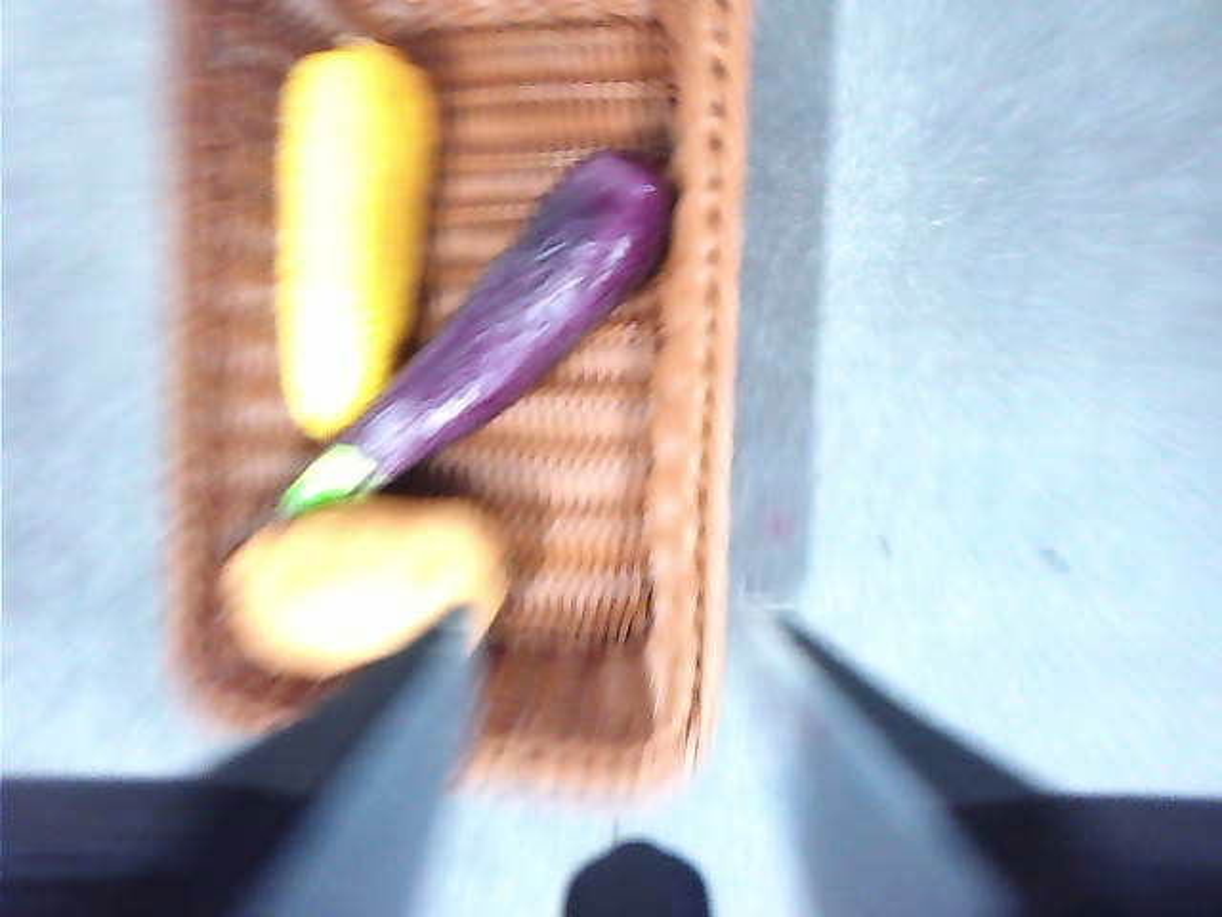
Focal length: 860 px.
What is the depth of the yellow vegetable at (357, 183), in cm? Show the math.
Physical span ≈ 12.0 cm
Edge pixels: (357, 44), (357, 417)
Span in pixels = 417 - 44 = 373 px
Distance = focal length × physical span / span in pixels = 860 × 12.0 / 373 = 27.7 cm
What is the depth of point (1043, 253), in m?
0.285
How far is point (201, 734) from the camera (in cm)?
37.0
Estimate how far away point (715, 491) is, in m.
0.251
